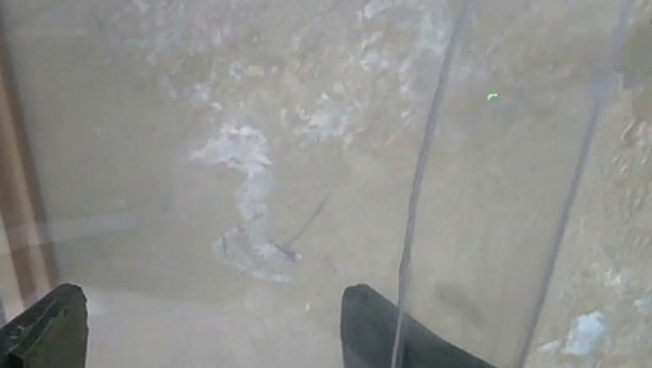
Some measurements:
**Question:** the depth at point (649,217)? Tell me briefly.
**Answer:** 0.199 m from the camera.

**Question:** In terms of depth, which comes first from the camera: point (459,184) or point (64,85)? Tell me briefly.
**Answer:** Closer: point (459,184)

**Question:** In this picture, how far from the camera is point (447,88)? Tell me briefly.
**Answer:** Close to 0.210 m.

**Question:** Compute the depth of point (201,263) in camera coordinates. Answer in a sentence.
**Answer:** It's roughly 0.266 m from the lens.

**Question:** I'm wondering how far point (134,112) is from point (459,184). Answer in a sentence.
**Answer:** That's roughly 0.123 m.

**Question:** Work out how far point (64,85) is from point (201,263). Tell me briefly.
**Answer:** Close to 0.091 m.

**Question:** Need depth of point (214,285) from the camera. Answer in a sentence.
**Answer:** It's about 0.267 m away.

**Question:** Range to point (134,112)? Answer in a sentence.
**Answer:** I'd estimate 0.258 m.

